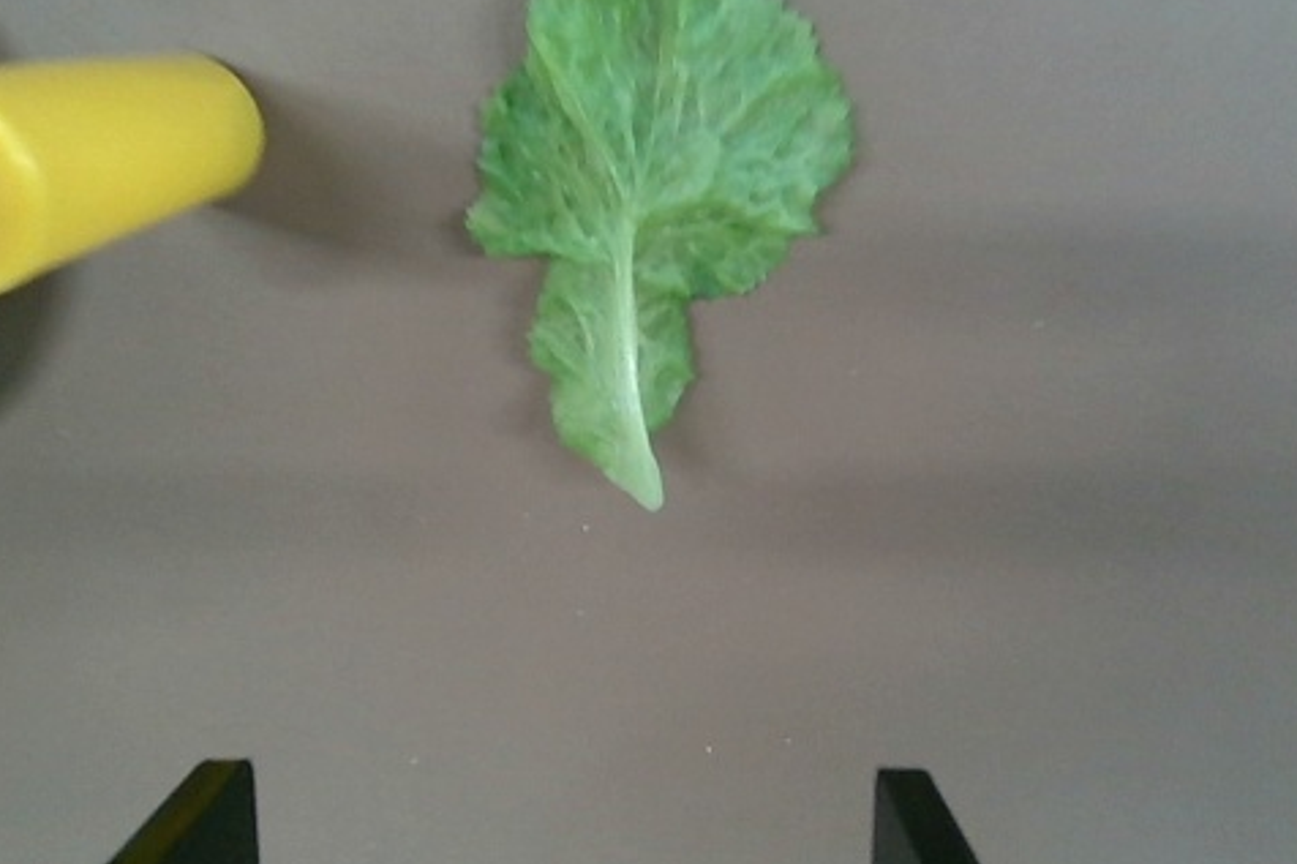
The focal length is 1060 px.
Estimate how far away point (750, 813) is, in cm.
43.5
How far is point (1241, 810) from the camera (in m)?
0.428
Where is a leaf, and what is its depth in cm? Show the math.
Pixel: (671, 132)
Endpoints: (482, 117), (763, 279)
Span in the image = √((763 - 482)² + (279 - 117)²) = 324 px
Actual span ≈ 10.7 cm
Distance = focal length · actual span / span in the image = 1060 · 10.7 / 324 = 35.0 cm
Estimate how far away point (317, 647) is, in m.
0.414
